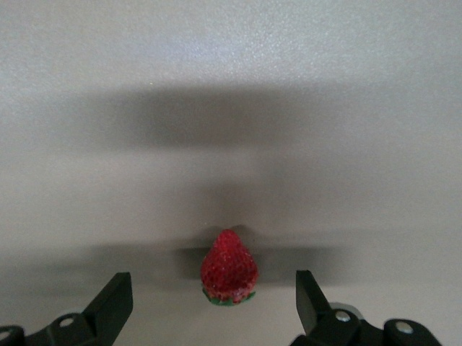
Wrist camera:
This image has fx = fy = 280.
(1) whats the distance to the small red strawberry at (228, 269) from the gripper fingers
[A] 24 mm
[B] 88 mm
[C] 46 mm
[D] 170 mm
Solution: A
